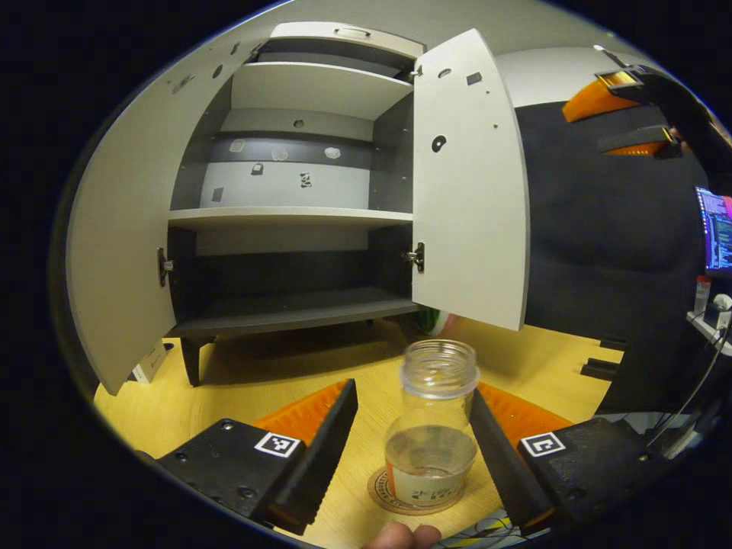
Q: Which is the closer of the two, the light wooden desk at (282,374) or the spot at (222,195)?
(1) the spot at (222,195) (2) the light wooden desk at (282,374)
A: (2)
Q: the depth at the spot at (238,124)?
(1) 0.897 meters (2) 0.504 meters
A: (2)
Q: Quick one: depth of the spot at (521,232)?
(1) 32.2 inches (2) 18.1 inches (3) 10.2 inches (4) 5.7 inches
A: (3)
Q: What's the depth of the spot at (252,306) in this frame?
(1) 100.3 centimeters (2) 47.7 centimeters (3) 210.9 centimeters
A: (2)
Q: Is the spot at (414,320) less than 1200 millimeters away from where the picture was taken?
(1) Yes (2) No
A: (1)
